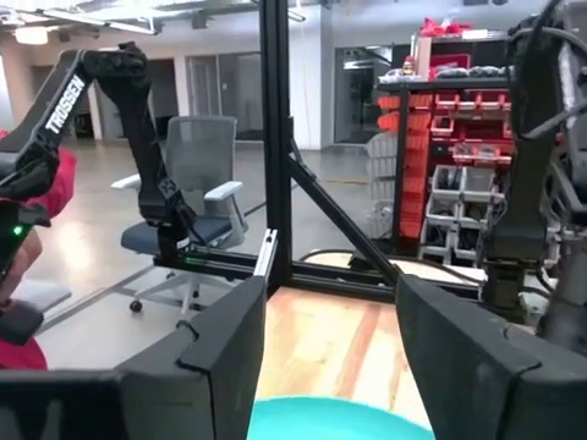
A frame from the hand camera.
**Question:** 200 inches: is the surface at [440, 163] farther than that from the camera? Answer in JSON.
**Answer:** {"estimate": false}

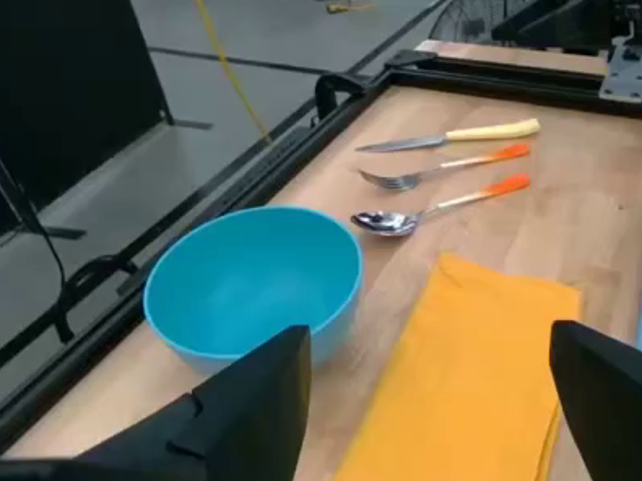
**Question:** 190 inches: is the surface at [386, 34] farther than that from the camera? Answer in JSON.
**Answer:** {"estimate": false}

